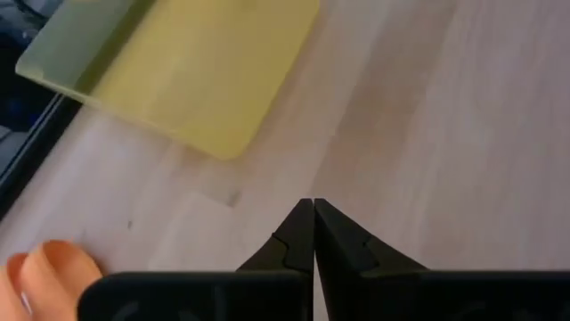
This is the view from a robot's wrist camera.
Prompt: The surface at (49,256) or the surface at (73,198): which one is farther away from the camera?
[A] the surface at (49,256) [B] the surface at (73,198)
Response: B

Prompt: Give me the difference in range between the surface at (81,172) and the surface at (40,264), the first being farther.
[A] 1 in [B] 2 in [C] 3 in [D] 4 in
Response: C

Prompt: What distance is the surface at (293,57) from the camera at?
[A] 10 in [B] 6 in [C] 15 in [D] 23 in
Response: A

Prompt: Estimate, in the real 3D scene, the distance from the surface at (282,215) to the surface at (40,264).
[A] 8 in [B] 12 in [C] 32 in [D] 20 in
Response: A

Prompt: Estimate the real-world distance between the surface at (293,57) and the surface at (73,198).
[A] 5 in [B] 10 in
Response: B

